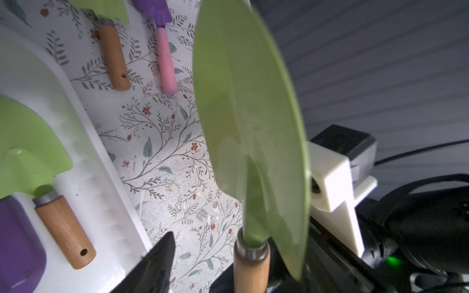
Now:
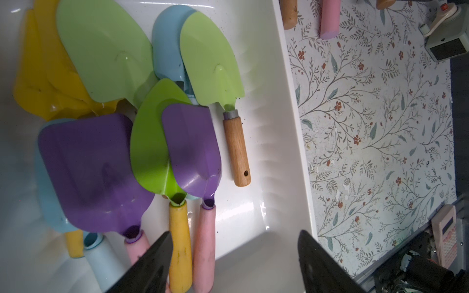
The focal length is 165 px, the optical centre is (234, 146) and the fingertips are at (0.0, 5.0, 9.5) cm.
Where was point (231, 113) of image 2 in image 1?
[45, 197]
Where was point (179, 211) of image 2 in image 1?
out of view
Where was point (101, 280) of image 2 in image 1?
out of view
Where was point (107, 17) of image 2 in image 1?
out of view
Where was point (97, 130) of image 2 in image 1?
out of view
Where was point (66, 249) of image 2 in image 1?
out of view
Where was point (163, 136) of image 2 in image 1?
out of view
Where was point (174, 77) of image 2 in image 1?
out of view
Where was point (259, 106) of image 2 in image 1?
[93, 173]
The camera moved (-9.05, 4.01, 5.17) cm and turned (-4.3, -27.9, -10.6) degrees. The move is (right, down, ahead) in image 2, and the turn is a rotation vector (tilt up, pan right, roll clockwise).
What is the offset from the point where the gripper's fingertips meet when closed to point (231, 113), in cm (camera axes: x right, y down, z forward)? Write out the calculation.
Match in image 1: (45, 197)
Lens distortion: small
Without the rotation = (45, 197) rotated by (4.3, 27.9, 10.6) degrees = (169, 152)
Parallax in x = 169 − 231 = -62 px
Pixels from centre = 169 − 234 = -65 px
Depth = (focal length × move right − pixels from centre × move ahead) / parallax = (165 × (-9.05) − (-65) × 5.17) / (-62) = (-1493.25 − (-336.05)) / (-62) = -1157.2 / (-62) = 18.7 cm
Right of the camera ≈ -0.3 cm
Down from the camera ≈ -3.5 cm
From the fingertips = (right, down, depth) − fingertips = (-0.3, -3.5, 18.7) − (0.0, 5.0, 9.5) = (-0.3, -8.5, 9.2) cm
Between the fingers? no
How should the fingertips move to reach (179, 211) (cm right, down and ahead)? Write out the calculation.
Match in image 1: out of view, so can't triangulate
Estimated depth ≈ 15.4 cm
Right of the camera ≈ -5.1 cm
Down from the camera ≈ 5.8 cm
From the fingertips = (right, down, depth) − fingertips = (-5.1, 5.8, 15.4) − (0.0, 5.0, 9.5) = (-5.1, 0.8, 5.9) cm
Between the fingers? no
